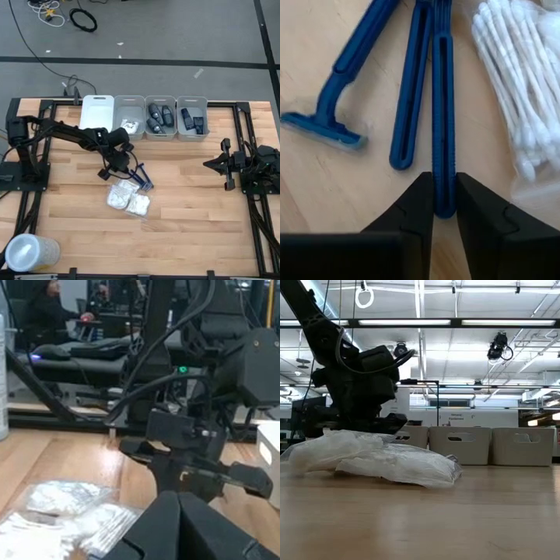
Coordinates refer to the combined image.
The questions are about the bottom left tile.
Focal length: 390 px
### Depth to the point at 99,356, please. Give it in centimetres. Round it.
121 centimetres

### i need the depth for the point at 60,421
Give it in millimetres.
734 millimetres

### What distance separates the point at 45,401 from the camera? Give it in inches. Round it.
29 inches

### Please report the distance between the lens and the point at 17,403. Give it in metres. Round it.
0.78 metres

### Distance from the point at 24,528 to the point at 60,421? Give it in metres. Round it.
0.36 metres

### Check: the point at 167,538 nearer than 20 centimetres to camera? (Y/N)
Y

